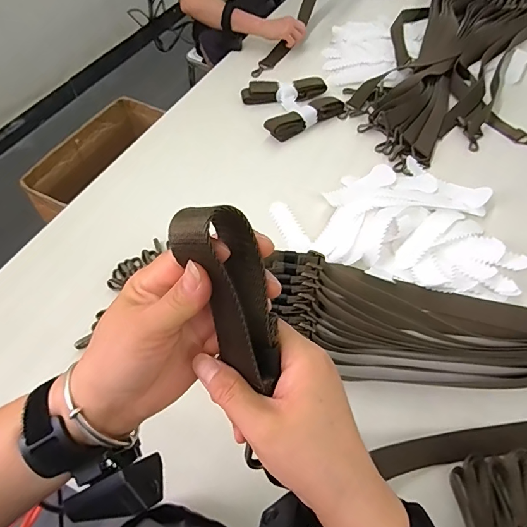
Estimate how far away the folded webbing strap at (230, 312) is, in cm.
22.8
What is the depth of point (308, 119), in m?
0.883
